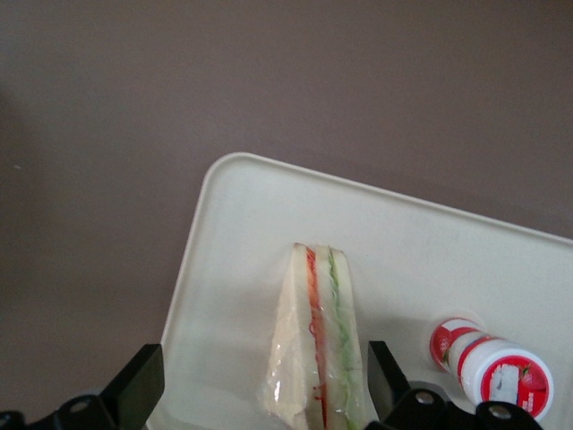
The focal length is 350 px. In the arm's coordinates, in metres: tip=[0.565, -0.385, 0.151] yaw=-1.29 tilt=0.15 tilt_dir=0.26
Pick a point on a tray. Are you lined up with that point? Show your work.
Tray: pixel (420, 250)
Spot straight below the gripper: (274, 276)
Offset right in the image ≈ 0.131 m
Offset up in the image ≈ 0.022 m
Image right, in the arm's axes = (cos(yaw), sin(yaw)) = (cos(-1.29), sin(-1.29)) = (0.277, -0.961)
Image up, in the arm's axes = (-sin(yaw), cos(yaw)) = (0.961, 0.277)
Move = offset right × image right + offset up × image up = 0.131 × (0.277, -0.961) + 0.022 × (0.961, 0.277) = (0.057, -0.120) m
New position = tip + move = (0.565, -0.385) + (0.057, -0.120) = (0.622, -0.505) m
Length of the move = √(0.057² + (-0.120)²) = 0.133 m
Lined up (within 0.02 m)? 0.133 ≥ 0.02, so no
